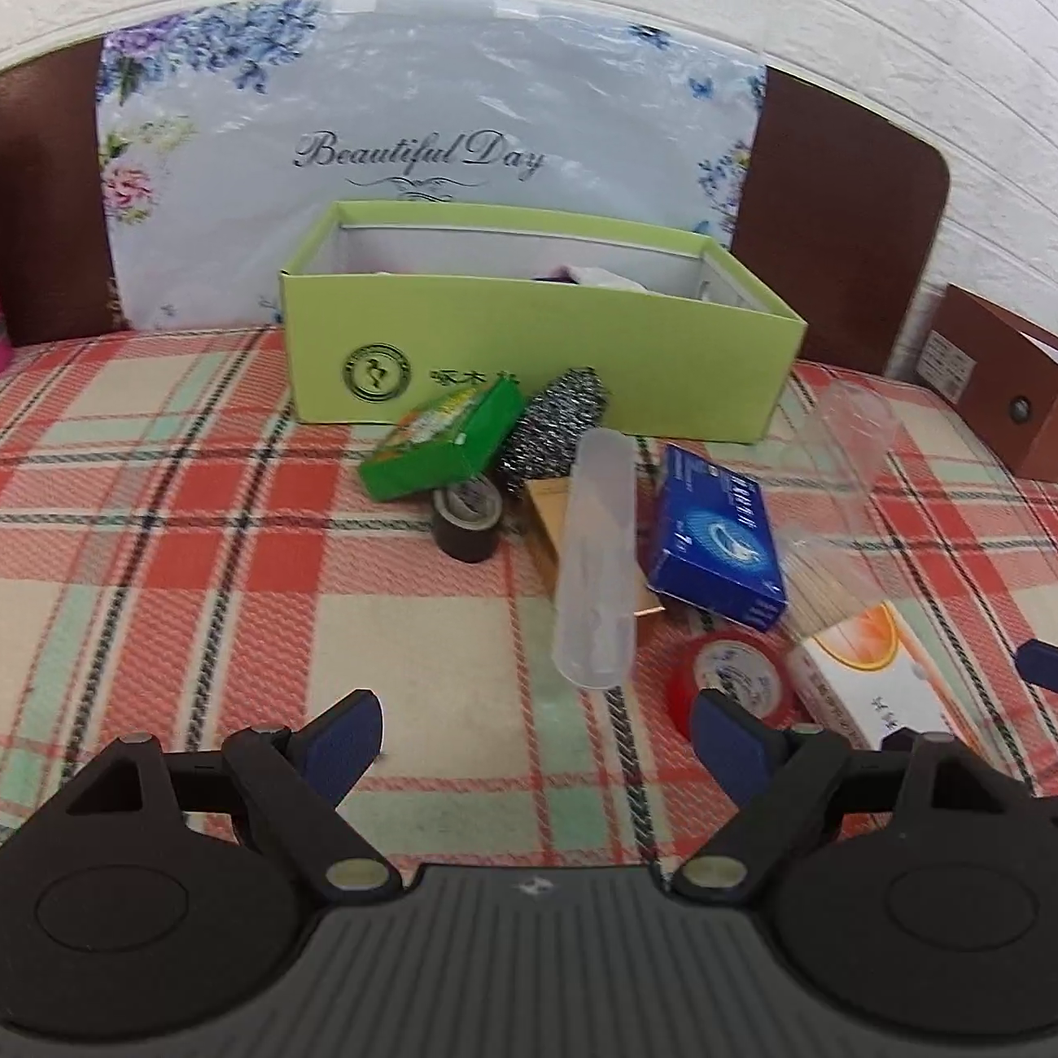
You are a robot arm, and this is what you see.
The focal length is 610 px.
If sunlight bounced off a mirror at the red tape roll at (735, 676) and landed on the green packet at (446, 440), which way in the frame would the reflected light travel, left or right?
Left
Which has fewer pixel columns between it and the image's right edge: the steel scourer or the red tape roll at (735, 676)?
The red tape roll
